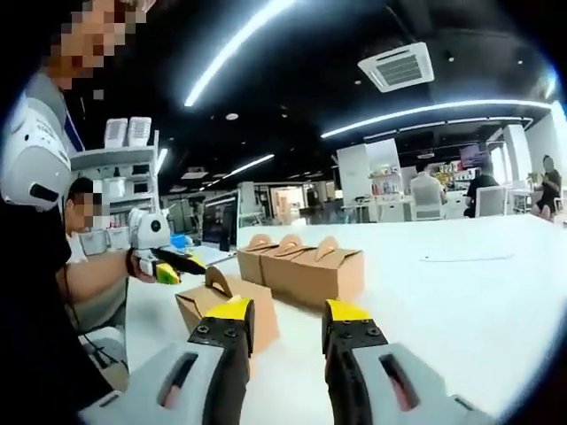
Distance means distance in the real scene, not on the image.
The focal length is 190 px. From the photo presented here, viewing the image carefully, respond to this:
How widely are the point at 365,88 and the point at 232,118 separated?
235.0 centimetres

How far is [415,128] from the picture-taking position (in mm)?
3533

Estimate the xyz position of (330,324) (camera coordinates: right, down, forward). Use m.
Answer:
(0.022, 0.057, 0.082)

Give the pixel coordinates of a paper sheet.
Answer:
[452, 258]

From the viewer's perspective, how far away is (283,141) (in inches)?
169.66

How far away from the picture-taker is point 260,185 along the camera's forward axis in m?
5.396

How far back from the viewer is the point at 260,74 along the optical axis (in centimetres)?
194.2

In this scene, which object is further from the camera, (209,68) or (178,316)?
(209,68)

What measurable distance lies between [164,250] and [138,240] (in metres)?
0.057

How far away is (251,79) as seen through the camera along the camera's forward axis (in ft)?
6.601

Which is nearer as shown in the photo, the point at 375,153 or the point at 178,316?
the point at 178,316

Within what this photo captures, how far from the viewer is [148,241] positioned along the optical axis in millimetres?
270

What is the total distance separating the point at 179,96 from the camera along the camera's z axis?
1.962 meters

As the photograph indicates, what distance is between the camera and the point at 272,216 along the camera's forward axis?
5356 millimetres

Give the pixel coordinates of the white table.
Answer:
[461,310]

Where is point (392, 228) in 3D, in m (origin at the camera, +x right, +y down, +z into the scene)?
(0.505, 0.072, 0.796)

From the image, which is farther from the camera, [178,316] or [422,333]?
[178,316]

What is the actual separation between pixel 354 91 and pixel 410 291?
9.993ft

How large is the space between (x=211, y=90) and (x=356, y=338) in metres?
2.951

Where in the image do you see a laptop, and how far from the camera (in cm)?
(216,232), 81.1 cm
